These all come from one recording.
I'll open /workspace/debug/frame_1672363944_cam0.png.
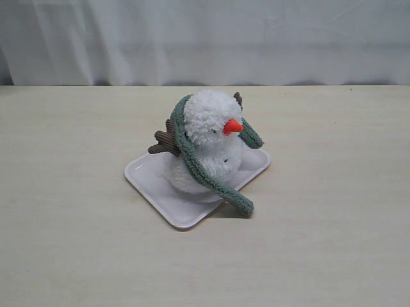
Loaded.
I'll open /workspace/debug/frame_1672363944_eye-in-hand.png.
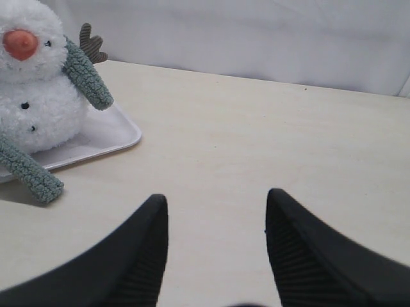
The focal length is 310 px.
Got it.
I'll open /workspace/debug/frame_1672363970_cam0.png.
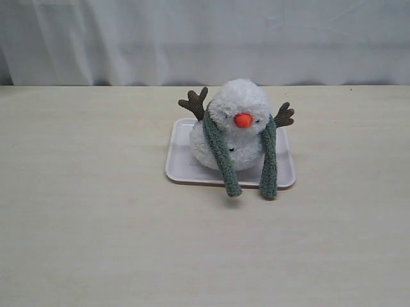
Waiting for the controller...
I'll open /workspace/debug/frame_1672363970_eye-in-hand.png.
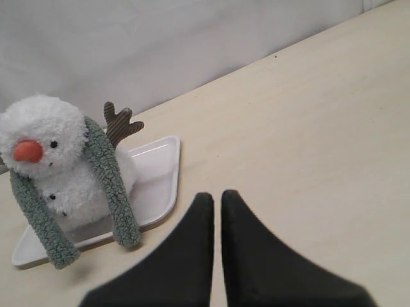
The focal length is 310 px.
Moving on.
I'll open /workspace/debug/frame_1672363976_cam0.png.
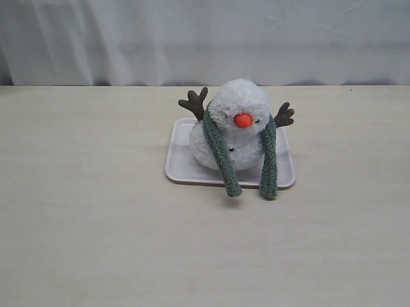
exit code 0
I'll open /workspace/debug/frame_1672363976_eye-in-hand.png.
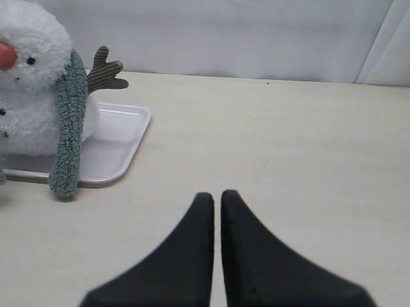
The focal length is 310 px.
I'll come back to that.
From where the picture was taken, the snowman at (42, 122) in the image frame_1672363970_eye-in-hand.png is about 14.2in away.
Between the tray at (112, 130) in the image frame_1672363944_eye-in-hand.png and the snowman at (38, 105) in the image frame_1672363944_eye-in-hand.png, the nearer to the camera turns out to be the snowman.
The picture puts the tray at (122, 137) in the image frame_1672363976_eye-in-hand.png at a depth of 18.7in.
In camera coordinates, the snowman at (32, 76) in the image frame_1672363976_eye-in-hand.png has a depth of 13.4in.
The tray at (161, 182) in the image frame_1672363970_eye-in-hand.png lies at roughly 18.5in from the camera.
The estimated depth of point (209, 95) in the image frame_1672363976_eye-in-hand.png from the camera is 24.2in.
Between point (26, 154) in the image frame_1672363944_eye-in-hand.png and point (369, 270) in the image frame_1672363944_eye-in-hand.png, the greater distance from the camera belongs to point (26, 154) in the image frame_1672363944_eye-in-hand.png.
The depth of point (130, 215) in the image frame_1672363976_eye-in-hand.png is 13.8in.
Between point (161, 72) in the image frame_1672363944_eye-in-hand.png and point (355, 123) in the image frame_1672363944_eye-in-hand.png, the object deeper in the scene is point (161, 72) in the image frame_1672363944_eye-in-hand.png.
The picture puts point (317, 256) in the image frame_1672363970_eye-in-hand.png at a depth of 11.3in.
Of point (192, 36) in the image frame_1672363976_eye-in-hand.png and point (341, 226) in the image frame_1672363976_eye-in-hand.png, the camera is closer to point (341, 226) in the image frame_1672363976_eye-in-hand.png.
